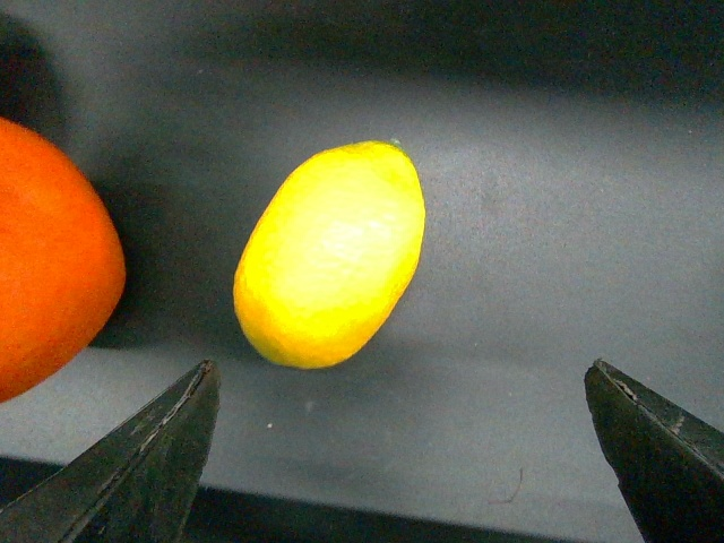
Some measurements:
Question: If I want the fingers aimed exactly at the orange, how do I shift them without going forward? Roughly is fine.
Answer: Left: 4in / up: 0in

Question: Say whether the lemon is less than 0.92in from the pincer tips. Yes or no?
Answer: No

